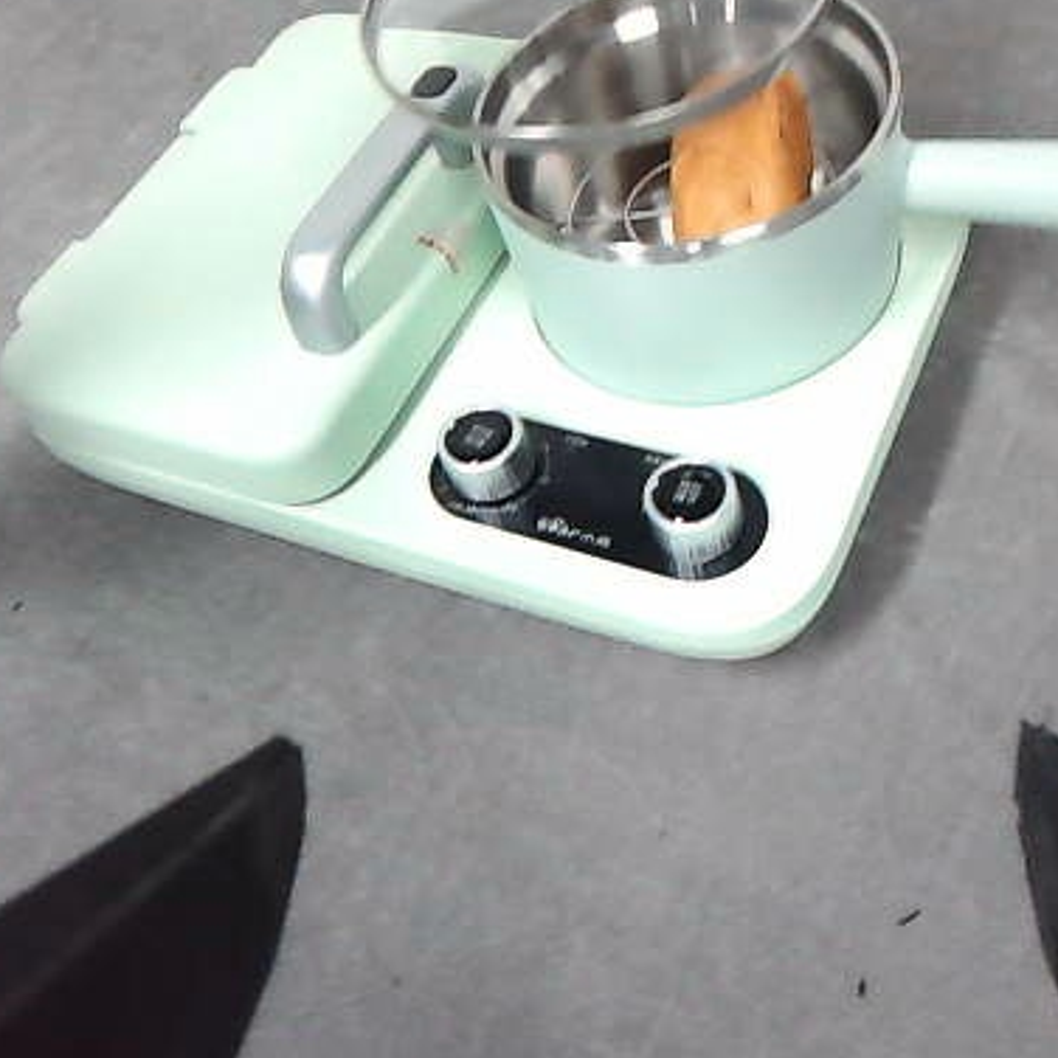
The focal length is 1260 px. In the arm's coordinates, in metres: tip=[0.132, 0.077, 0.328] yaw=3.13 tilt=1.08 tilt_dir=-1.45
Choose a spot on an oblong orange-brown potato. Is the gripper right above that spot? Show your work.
Oblong orange-brown potato: pixel (741, 158)
Where the gripper would land: below the picture
Gap right in the picture ~ -0.010 m
Gap up in the picture ~ 0.320 m
Picture right, in the arm's axes = (cos(yaw), sin(yaw)) = (cos(3.13), sin(3.13)) = (-1.000, 0.012)
Picture up, in the arm's axes = (-sin(yaw), cos(yaw)) = (-0.012, -1.000)
Move = gap right * picture right + gap up * picture up = -0.010 * (-1.000, 0.012) + 0.320 * (-0.012, -1.000) = (0.006, -0.320) m
Goal = tip + move = (0.132, 0.077) + (0.006, -0.320) = (0.138, -0.243) m
Distance to move = sqrt(0.006**2 + (-0.320)**2) = 0.320 m
Lined up (within 0.02 m)? 0.320 >= 0.02, so no
